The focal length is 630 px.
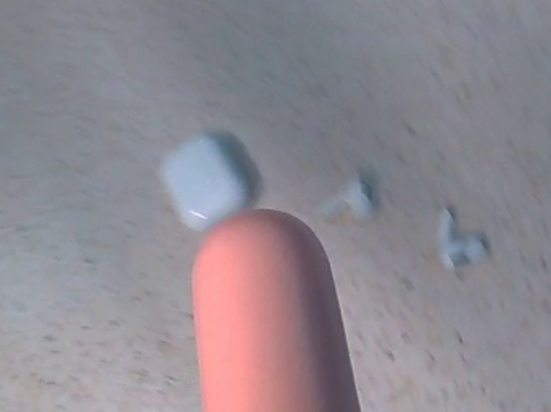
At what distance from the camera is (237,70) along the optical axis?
1.397ft

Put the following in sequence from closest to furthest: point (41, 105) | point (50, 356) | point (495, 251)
point (495, 251)
point (50, 356)
point (41, 105)

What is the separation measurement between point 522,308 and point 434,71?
0.15 m

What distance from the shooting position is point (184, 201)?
37.3cm

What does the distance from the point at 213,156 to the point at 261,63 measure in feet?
0.26

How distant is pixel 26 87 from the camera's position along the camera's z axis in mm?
492

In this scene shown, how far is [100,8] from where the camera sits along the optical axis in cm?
50.0

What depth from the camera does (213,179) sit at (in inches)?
14.64

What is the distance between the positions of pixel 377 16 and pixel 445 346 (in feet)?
0.70

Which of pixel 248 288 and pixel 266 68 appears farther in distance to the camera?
pixel 266 68

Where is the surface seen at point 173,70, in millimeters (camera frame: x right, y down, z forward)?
(-69, -92, 446)

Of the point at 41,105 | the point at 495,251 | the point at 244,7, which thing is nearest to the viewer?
the point at 495,251

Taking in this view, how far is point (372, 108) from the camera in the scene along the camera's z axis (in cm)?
37.6

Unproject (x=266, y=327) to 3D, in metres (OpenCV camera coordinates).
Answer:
(-0.001, 0.016, 0.081)

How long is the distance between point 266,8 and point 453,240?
21.3 cm

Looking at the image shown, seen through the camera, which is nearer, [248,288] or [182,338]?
[248,288]

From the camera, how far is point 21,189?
448 millimetres

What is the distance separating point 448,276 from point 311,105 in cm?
13.9

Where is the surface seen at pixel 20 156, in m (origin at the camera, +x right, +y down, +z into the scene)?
(-0.182, -0.034, 0.462)

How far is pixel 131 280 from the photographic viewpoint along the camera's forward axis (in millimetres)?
383

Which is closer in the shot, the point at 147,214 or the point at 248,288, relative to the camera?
the point at 248,288

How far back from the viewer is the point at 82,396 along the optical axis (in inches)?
14.15

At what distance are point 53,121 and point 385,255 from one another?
268 millimetres
